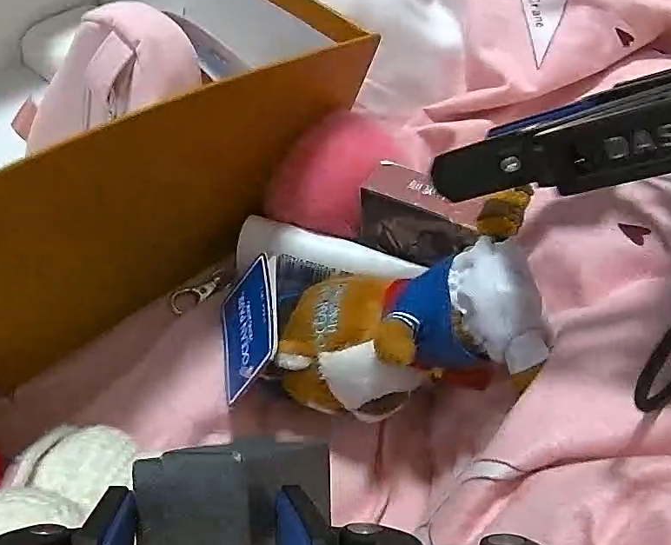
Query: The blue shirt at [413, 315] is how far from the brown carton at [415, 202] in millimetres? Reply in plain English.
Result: The vector from the brown carton at [415, 202] to the blue shirt at [413, 315] has a length of 56 mm.
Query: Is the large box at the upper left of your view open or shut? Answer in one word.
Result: Open
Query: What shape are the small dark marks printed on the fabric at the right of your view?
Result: They are heart-shaped.
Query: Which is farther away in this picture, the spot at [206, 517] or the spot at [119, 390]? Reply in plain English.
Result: In this photo, of the spot at [206, 517] and the spot at [119, 390], the more distant one is the spot at [119, 390].
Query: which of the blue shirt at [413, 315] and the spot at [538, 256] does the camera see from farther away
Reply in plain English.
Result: Comparing the blue shirt at [413, 315] with the spot at [538, 256], the object at greater depth is the spot at [538, 256].
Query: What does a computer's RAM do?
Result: RAM temporarily holds the data and programs that the computer is currently using.
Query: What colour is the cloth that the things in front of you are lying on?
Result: The cloth is pink.
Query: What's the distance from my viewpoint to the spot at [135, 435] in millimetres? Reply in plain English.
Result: Measured from the camera, the spot at [135, 435] is 247 mm away.
